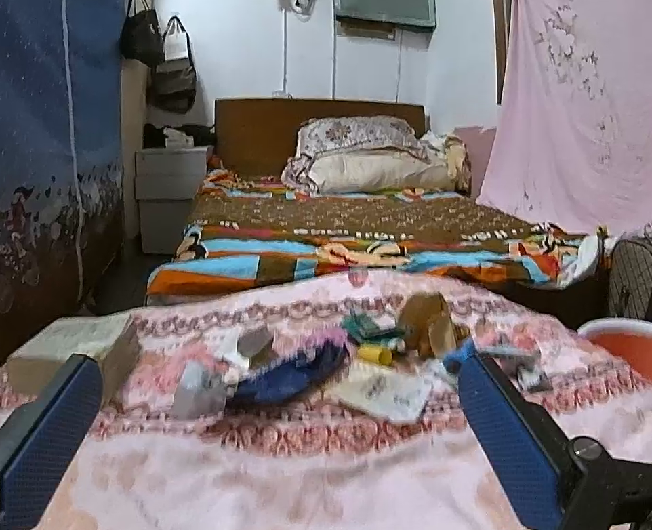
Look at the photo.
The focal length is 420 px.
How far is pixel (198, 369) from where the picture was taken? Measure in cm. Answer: 24.8
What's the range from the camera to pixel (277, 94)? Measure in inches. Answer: 102.0
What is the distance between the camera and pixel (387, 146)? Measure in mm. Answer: 2252
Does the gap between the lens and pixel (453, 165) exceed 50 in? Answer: yes
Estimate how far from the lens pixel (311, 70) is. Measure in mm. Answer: 2585
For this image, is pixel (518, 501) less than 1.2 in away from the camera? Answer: no
